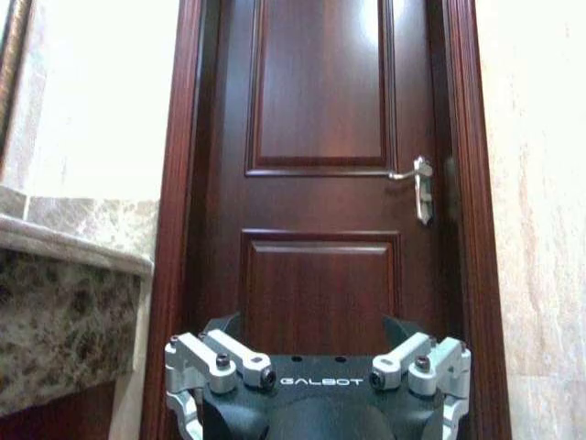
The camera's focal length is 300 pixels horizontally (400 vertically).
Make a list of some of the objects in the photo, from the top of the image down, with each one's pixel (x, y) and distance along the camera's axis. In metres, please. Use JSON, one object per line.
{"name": "silver door handle", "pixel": [422, 171], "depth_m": 0.812}
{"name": "dark brown wooden door", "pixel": [302, 230], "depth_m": 0.850}
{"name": "marble countertop", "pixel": [16, 235], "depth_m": 0.406}

